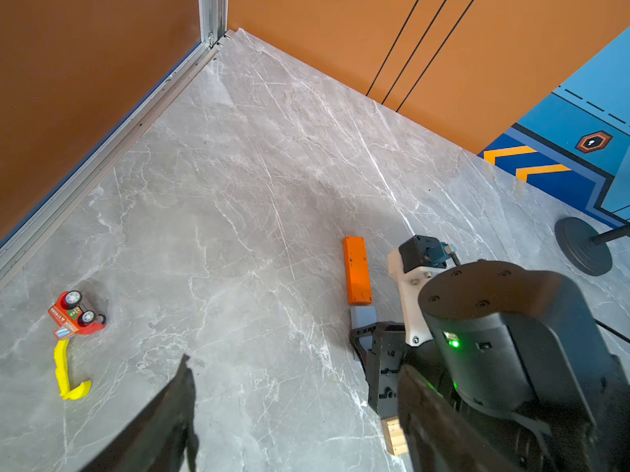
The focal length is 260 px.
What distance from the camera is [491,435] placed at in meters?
0.156

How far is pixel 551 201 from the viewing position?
605mm

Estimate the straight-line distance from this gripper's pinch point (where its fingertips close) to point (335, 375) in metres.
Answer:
0.244

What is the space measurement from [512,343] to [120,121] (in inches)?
20.76

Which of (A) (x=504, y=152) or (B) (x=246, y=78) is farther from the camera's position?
(A) (x=504, y=152)

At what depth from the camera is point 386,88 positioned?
54.8cm

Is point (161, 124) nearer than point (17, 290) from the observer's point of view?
No

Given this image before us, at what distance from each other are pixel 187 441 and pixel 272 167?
36.0cm

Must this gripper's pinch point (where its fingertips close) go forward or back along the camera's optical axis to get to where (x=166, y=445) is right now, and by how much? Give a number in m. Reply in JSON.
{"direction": "back", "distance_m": 0.023}

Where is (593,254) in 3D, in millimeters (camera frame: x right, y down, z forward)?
(534, 32, 546)

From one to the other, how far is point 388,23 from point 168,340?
560mm

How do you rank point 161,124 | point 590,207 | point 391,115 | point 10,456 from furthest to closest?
point 590,207
point 391,115
point 161,124
point 10,456

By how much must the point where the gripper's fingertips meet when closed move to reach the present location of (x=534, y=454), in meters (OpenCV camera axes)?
(0.117, 0.055, 0.047)

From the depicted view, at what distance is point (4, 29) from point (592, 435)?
1.588ft

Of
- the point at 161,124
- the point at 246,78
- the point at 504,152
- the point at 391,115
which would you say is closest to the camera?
the point at 161,124

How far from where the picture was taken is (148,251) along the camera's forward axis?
30.0 centimetres

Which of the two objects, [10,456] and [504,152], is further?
[504,152]

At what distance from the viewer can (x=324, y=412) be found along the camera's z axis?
29.5 centimetres

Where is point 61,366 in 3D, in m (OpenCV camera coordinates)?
(-0.232, 0.112, 0.228)

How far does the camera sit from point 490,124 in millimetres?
551

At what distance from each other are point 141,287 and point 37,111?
21.8 centimetres

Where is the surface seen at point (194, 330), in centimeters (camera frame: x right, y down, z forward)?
(-13.4, 9.8, 28.5)

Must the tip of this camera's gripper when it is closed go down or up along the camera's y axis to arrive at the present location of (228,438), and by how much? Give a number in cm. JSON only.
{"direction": "down", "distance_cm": 13.8}

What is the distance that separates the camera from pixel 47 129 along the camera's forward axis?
11.51 inches

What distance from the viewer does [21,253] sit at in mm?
283

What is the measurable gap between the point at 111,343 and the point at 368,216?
0.361 m

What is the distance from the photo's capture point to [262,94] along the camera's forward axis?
0.461 metres
